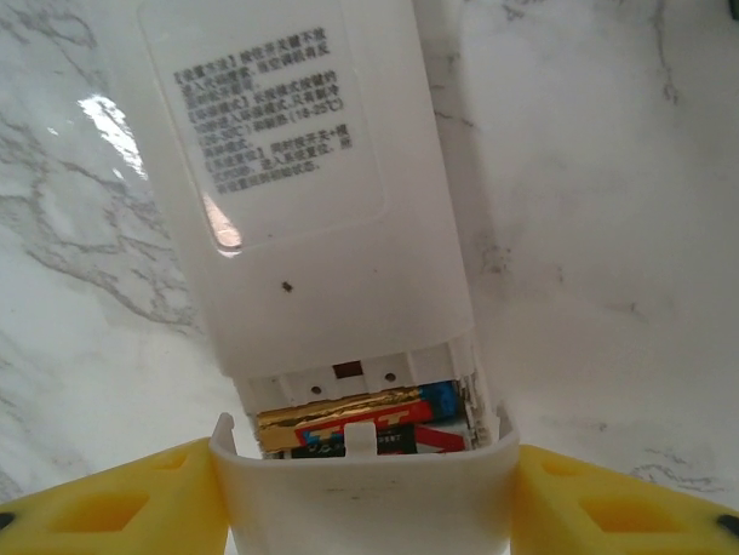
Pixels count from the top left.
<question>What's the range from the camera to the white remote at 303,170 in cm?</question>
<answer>8.0</answer>
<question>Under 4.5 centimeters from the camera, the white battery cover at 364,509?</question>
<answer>no</answer>
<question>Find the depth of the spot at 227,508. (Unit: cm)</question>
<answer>8.6</answer>
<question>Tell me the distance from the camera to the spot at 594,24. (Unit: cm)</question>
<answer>8.7</answer>
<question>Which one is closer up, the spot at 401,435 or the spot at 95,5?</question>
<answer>spot at 95,5</answer>
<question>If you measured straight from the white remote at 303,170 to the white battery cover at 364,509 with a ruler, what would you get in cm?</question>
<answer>6.0</answer>
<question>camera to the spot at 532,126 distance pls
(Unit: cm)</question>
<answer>9.3</answer>
